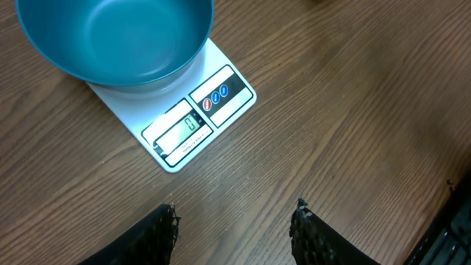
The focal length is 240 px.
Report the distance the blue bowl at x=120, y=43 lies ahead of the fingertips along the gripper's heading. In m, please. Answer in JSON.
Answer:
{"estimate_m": 0.218}
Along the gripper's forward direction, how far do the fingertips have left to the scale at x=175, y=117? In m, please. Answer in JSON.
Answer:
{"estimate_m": 0.194}
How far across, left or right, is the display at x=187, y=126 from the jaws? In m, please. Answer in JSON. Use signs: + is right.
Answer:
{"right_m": -0.059}
